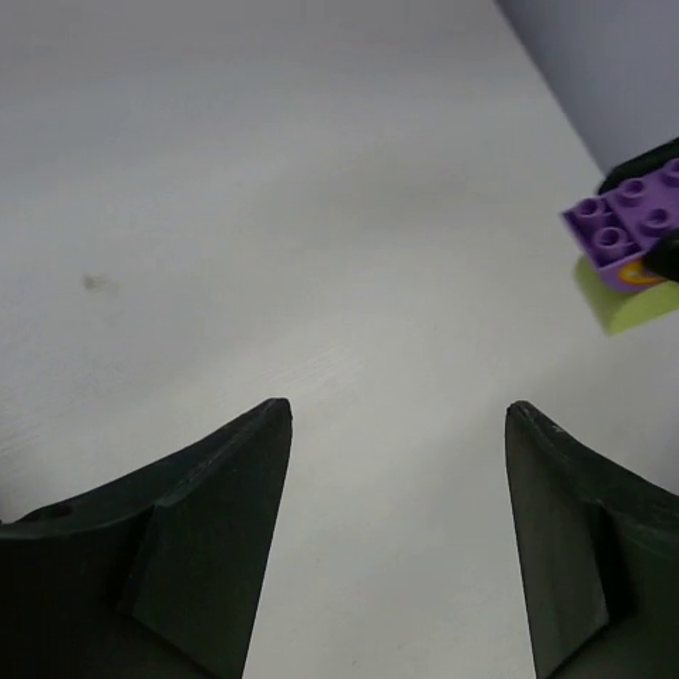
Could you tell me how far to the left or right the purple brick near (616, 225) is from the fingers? 71mm right.
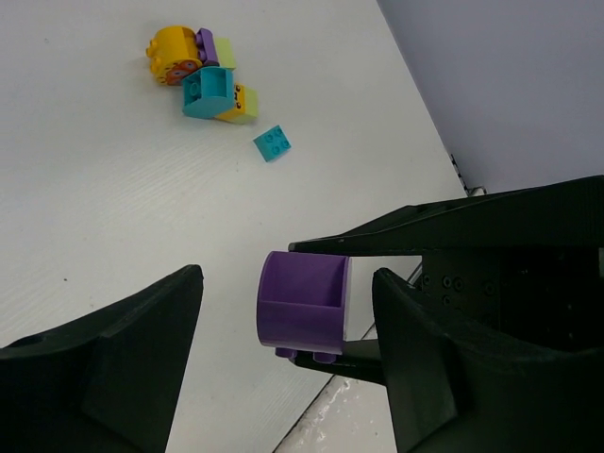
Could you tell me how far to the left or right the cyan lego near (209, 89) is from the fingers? 83mm left.
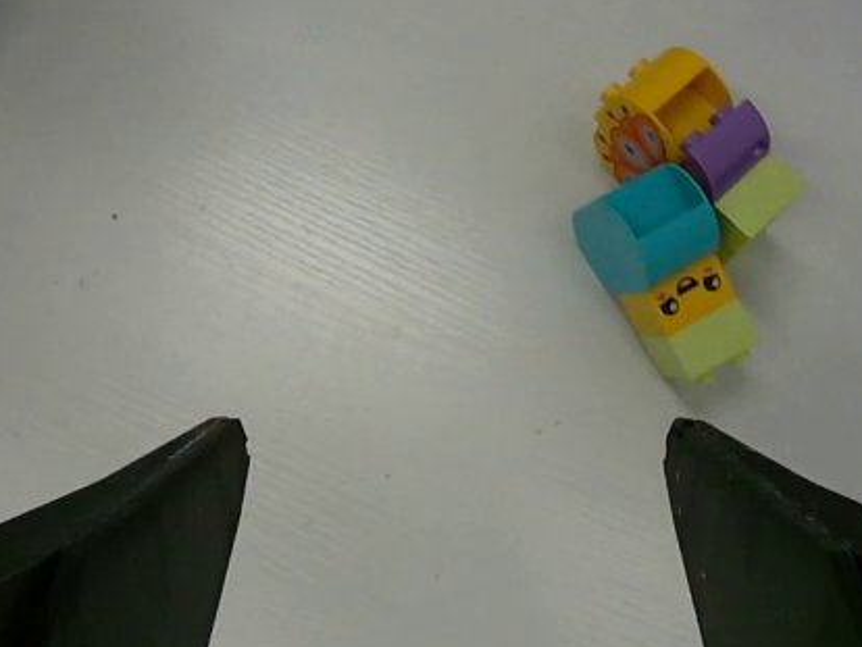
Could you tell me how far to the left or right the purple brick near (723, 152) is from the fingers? 97mm right.
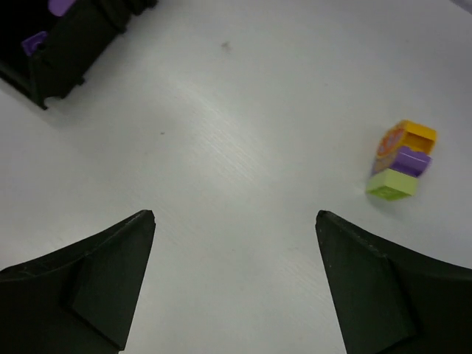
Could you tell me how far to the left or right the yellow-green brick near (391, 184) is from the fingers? 159mm right.
